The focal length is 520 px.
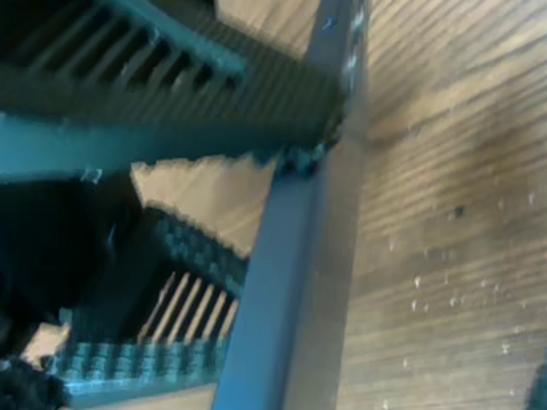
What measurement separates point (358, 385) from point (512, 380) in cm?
8.3

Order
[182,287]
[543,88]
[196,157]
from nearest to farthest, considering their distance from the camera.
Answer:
[196,157] → [182,287] → [543,88]

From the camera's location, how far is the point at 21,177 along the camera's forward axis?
79 millimetres

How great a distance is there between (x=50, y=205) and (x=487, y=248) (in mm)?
169

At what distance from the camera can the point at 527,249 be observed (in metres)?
0.202

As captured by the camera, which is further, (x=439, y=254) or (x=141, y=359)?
(x=439, y=254)

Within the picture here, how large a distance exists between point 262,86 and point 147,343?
95mm

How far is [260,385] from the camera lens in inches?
2.51

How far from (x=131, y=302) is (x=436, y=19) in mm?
191

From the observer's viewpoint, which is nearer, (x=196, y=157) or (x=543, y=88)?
(x=196, y=157)

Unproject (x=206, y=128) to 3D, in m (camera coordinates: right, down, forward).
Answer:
(-0.010, -0.011, 0.076)

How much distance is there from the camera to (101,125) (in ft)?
0.243

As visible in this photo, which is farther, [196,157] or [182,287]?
[182,287]

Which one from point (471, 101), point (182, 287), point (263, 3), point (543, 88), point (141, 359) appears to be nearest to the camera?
point (141, 359)

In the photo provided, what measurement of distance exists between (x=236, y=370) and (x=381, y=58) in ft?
0.770

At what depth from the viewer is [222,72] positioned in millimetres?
89

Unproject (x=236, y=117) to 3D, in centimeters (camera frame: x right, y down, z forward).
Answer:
(-0.5, -1.3, 7.8)

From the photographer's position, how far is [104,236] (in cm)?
16.3

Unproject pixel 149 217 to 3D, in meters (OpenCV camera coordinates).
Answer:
(-0.042, 0.004, 0.176)

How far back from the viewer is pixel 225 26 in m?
0.091

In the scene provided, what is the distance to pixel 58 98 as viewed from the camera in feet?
0.245

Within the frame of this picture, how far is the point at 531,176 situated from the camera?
0.204 metres

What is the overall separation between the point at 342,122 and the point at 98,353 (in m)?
0.103
